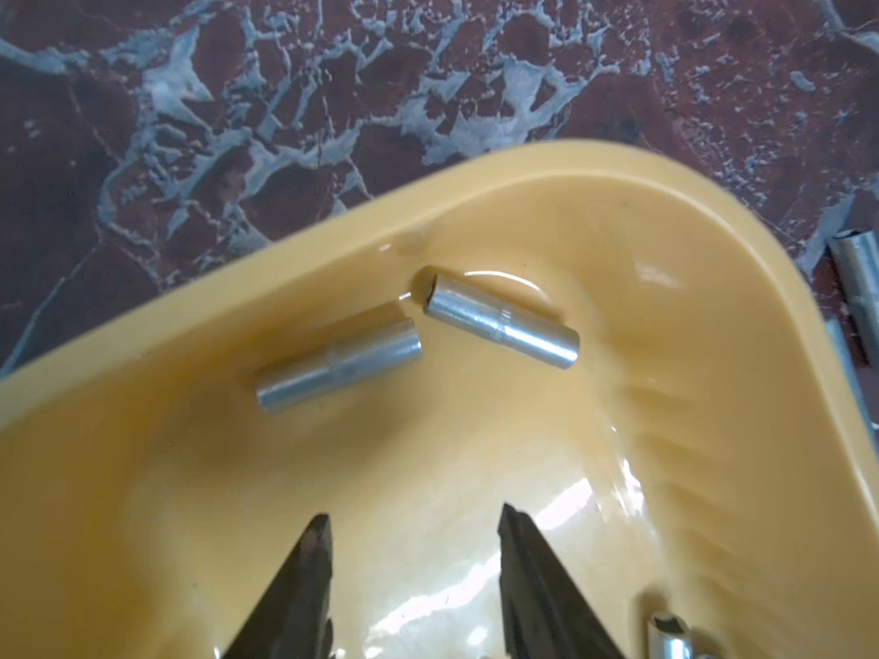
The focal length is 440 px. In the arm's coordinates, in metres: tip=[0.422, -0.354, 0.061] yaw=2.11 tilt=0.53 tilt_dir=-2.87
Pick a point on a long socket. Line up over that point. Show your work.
Long socket: at (347, 361)
Where the gripper would land: (400, 469)
Gap right in the picture ≈ -0.015 m
Gap up in the picture ≈ 0.031 m
Picture right, in the arm's axes = (cos(yaw), sin(yaw)) = (cos(2.11), sin(2.11)) = (-0.513, 0.858)
Picture up, in the arm's axes = (-sin(yaw), cos(yaw)) = (-0.858, -0.513)
Move = gap right × picture right + gap up × picture up = -0.015 × (-0.513, 0.858) + 0.031 × (-0.858, -0.513) = (-0.019, -0.029) m
Target = tip + move = (0.422, -0.354) + (-0.019, -0.029) = (0.403, -0.383) m
Distance to move = √((-0.019)² + (-0.029)²) = 0.035 m
Lined up before the move (within 0.02 m)? 0.035 ≥ 0.02, so no
